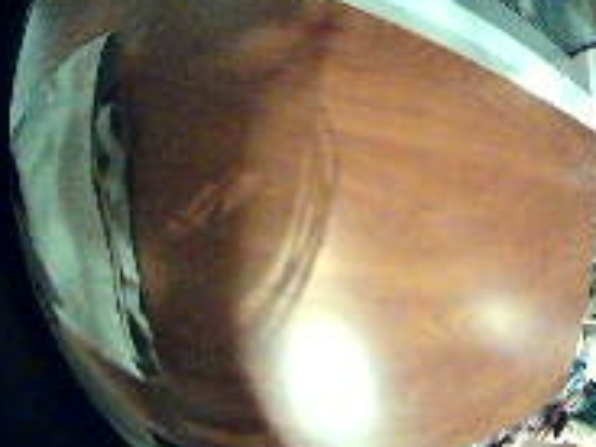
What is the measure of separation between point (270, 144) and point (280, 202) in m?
0.049

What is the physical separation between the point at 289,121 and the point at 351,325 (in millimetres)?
196

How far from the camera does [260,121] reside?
0.215 metres

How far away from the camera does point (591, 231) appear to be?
230mm

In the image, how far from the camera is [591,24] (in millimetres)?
171

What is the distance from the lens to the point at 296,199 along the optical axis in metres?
0.226

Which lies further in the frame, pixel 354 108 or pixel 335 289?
pixel 335 289

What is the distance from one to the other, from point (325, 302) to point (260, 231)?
0.085 m

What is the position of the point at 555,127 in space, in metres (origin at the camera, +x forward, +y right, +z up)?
(0.197, 0.365, 0.121)

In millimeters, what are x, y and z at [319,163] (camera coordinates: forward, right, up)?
(220, 17, 51)

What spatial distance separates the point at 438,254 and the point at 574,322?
1.235 ft

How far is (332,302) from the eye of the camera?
243 millimetres

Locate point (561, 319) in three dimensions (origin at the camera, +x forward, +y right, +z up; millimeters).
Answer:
(260, 395, -220)

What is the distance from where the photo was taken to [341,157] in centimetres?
21.8

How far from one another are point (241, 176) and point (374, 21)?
199 mm

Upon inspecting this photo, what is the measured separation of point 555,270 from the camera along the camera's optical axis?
24.1cm

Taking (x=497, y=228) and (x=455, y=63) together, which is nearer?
(x=455, y=63)

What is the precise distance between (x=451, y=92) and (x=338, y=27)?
0.472 feet

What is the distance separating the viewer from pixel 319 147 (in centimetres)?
21.7

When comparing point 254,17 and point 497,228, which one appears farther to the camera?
point 497,228

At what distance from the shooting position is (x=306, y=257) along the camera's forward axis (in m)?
0.235
